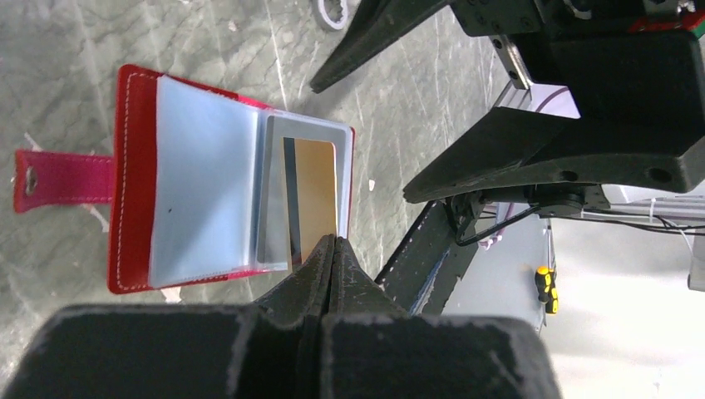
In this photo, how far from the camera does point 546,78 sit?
0.594 ft

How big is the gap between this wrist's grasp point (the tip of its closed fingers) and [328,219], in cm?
1.1

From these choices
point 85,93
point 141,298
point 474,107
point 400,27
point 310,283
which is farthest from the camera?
point 474,107

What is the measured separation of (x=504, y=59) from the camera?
0.183 meters

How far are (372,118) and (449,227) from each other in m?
0.184

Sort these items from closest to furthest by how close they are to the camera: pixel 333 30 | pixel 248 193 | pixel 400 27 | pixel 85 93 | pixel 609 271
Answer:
1. pixel 400 27
2. pixel 85 93
3. pixel 248 193
4. pixel 333 30
5. pixel 609 271

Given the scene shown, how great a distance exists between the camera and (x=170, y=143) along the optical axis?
0.162 metres

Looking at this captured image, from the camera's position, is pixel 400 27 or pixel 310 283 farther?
pixel 400 27

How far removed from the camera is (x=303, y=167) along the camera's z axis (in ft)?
0.496

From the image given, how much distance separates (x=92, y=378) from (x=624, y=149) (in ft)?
0.551

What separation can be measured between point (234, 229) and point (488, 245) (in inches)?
16.29

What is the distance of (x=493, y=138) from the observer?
18.5 cm

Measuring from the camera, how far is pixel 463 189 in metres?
0.181

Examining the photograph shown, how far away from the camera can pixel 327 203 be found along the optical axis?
151mm

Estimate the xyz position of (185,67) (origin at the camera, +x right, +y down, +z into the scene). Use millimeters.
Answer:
(-87, -70, 186)

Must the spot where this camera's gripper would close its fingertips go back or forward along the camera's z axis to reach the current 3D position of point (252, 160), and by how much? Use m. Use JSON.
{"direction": "forward", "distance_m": 0.055}

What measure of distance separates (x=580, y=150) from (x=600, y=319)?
117.4cm

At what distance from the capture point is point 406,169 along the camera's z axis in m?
0.351

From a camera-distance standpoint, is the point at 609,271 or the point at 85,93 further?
the point at 609,271

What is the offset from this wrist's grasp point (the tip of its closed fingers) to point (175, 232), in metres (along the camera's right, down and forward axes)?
(-0.075, -0.003, 0.016)

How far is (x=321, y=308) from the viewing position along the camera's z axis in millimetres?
77

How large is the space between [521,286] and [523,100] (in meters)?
0.343

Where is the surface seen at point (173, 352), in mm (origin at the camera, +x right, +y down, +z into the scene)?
(-16, 13, 31)

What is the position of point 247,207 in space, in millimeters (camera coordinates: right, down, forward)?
(-59, 3, 203)

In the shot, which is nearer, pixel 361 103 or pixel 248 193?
pixel 248 193

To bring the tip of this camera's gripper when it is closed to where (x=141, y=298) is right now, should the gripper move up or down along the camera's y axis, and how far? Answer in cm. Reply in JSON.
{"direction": "down", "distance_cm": 3.0}
